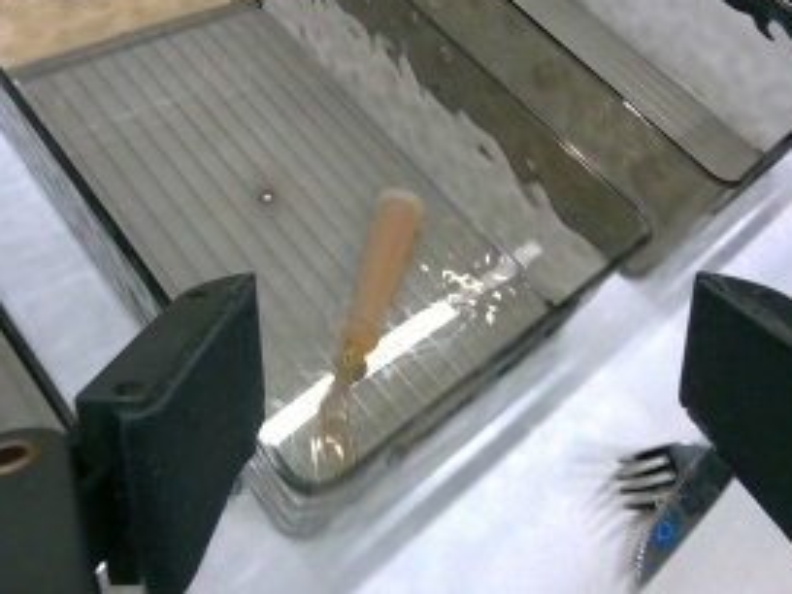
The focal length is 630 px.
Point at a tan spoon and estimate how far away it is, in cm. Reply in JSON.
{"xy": [397, 216], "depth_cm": 28.1}
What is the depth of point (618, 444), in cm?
26.1
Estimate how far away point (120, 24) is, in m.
0.32
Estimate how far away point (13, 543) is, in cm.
5.2
